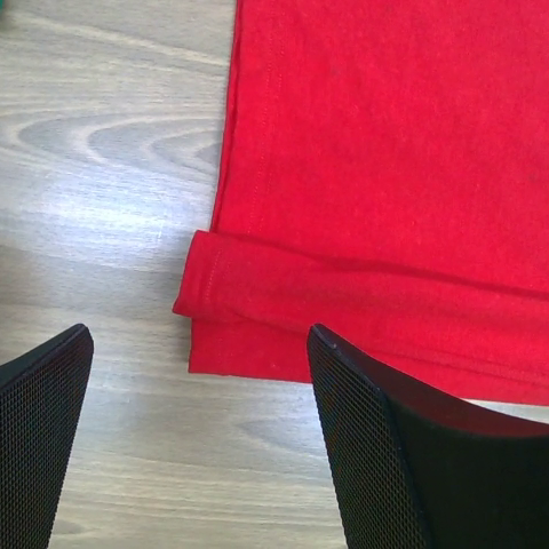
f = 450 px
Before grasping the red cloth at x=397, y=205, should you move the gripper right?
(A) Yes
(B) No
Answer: A
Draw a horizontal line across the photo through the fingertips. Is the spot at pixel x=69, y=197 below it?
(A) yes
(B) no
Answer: B
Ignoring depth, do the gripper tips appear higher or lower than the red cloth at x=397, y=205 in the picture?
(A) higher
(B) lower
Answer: B
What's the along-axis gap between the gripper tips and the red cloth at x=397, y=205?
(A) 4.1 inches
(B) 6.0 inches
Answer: A
